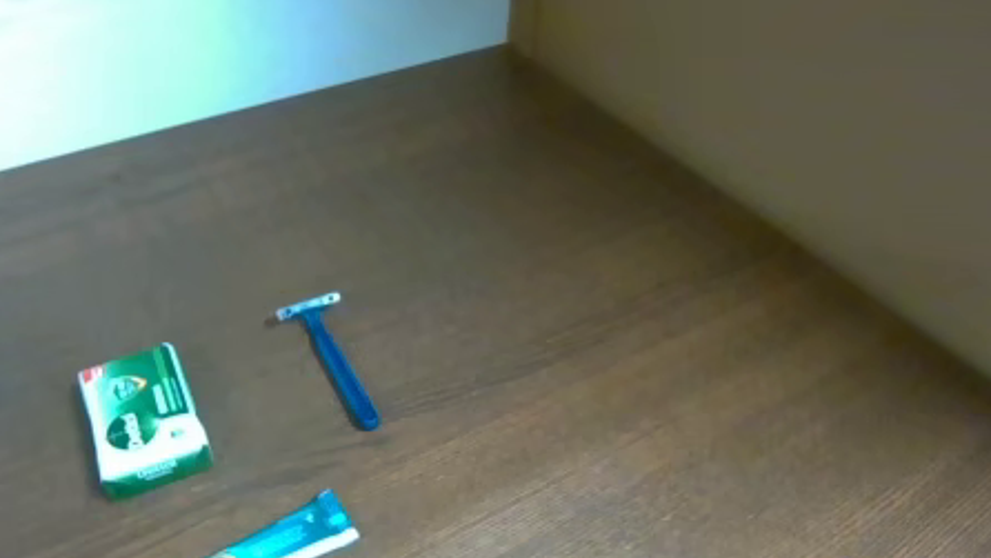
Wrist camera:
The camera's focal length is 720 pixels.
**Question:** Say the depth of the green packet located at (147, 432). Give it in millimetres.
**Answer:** 399

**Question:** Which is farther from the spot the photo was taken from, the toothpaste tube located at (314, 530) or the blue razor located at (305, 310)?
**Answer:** blue razor

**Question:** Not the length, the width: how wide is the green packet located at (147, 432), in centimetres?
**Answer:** 5.5

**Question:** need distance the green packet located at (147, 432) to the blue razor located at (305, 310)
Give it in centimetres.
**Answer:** 14.2

